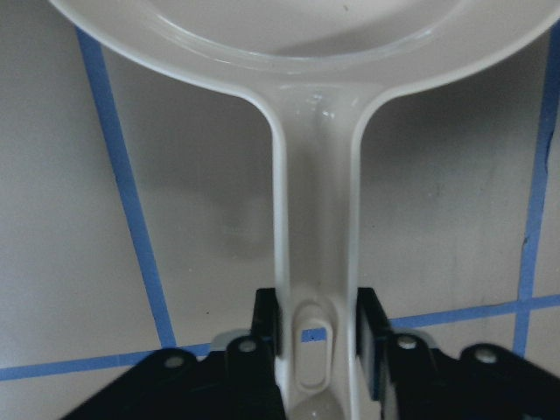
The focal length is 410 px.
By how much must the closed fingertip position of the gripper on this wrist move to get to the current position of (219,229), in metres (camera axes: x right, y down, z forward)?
(-0.051, -0.027, 0.079)

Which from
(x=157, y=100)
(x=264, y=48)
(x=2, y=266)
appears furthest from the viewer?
(x=2, y=266)

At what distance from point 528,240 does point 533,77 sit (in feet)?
0.33

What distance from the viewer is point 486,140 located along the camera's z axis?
0.757 feet

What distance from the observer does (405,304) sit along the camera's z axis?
268mm

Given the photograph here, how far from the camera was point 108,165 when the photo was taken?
220 millimetres

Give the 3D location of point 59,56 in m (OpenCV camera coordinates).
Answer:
(-0.111, -0.075, 0.199)

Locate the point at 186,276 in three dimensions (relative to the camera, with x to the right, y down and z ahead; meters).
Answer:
(-0.061, 0.041, 0.248)

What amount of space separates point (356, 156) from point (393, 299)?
0.503ft

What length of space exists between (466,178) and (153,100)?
0.18 meters

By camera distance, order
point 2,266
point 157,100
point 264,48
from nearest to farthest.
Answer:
point 264,48, point 157,100, point 2,266

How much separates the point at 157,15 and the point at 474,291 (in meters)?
0.24

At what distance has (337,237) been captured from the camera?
0.15 metres

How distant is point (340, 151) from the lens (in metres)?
0.15

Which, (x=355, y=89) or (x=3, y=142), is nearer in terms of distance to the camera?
(x=355, y=89)

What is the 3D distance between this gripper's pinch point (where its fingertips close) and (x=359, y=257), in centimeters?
9.9

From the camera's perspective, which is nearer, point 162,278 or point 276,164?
point 276,164

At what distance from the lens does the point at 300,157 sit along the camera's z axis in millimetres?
150

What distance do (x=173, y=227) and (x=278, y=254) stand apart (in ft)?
0.35

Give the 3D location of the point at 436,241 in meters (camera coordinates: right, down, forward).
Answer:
(0.092, 0.020, 0.252)

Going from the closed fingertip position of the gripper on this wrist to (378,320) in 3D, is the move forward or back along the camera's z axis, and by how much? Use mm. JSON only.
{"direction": "back", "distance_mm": 33}

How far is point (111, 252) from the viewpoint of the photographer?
239 mm

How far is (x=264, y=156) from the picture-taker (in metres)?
0.23

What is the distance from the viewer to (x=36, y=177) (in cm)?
22.0

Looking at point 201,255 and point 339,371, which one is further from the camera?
point 201,255

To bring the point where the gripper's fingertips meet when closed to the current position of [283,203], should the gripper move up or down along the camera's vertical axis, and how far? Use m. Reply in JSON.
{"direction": "up", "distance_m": 0.041}

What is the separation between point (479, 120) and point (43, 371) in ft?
1.02
